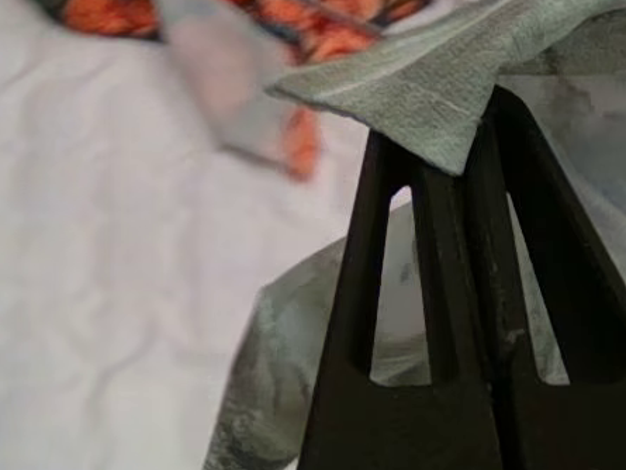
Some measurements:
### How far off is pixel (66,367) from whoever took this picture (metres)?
0.657 m.

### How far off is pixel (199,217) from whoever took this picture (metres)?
0.728 m.

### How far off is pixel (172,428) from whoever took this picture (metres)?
0.636 m.

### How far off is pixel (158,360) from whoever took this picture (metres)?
0.662 m.

